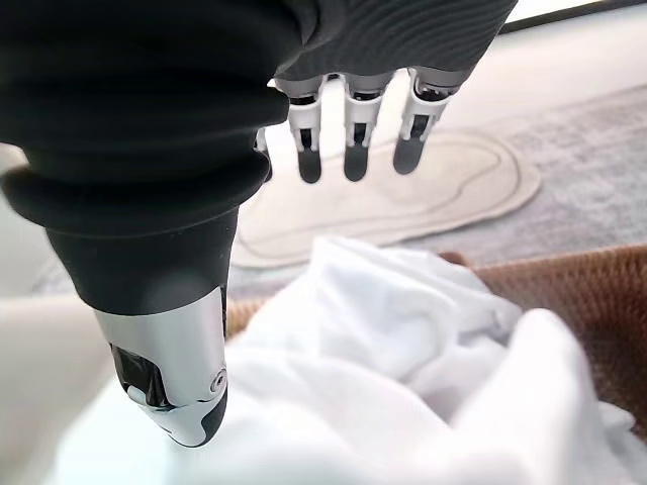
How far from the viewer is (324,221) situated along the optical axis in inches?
31.86

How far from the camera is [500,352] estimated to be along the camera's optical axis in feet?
0.518

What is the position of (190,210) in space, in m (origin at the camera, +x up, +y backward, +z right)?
(0.010, -0.070, -0.026)

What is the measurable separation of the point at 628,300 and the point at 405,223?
46.3 cm

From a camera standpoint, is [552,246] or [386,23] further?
[552,246]

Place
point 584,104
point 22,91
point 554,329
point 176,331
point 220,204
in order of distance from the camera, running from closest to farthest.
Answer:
point 22,91 → point 220,204 → point 176,331 → point 554,329 → point 584,104

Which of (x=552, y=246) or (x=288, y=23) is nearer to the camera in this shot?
(x=288, y=23)

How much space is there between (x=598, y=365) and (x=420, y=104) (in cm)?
33.2

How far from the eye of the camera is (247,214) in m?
0.948

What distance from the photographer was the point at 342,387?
0.445ft

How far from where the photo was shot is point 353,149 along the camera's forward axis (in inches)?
7.42

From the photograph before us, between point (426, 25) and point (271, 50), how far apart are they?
1.75 inches

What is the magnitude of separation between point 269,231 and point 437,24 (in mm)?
778

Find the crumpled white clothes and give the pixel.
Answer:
(383,354)

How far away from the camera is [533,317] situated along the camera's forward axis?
0.540 ft

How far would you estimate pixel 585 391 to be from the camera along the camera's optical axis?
0.140 m

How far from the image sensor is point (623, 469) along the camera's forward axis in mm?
156

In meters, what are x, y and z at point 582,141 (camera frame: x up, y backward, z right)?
(0.271, -0.754, 0.638)
